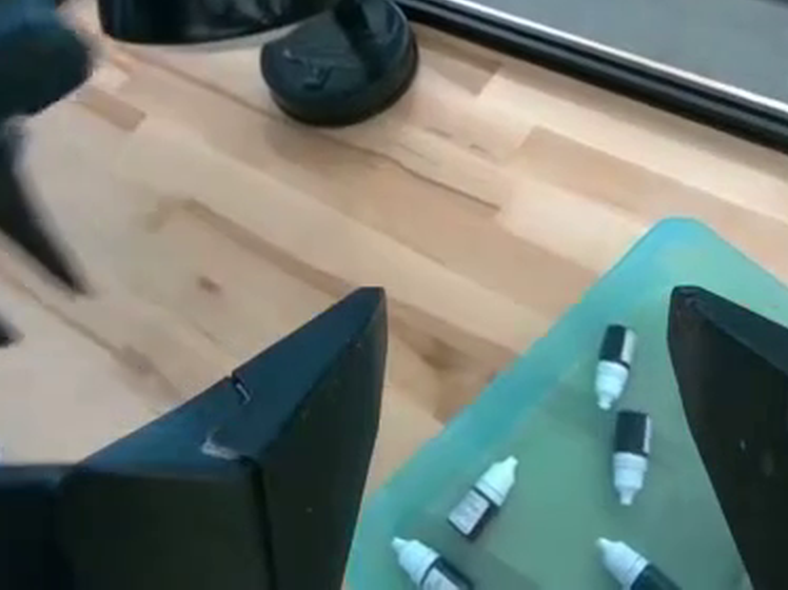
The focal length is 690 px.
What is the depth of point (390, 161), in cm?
52.1
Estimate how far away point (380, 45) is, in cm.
54.7
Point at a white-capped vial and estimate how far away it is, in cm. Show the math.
Position in the image: (477, 506)
Opposite edges: (459, 529), (517, 459)
Apparent size = sqrt((517 - 459)^2 + (529 - 459)^2) = 91 px
True size ≈ 4.8 cm
Depth = focal length * true size / apparent size = 690 * 4.8 / 91 = 36.4 cm
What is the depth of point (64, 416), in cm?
44.4
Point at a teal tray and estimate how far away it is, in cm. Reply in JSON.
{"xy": [534, 420], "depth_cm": 40.0}
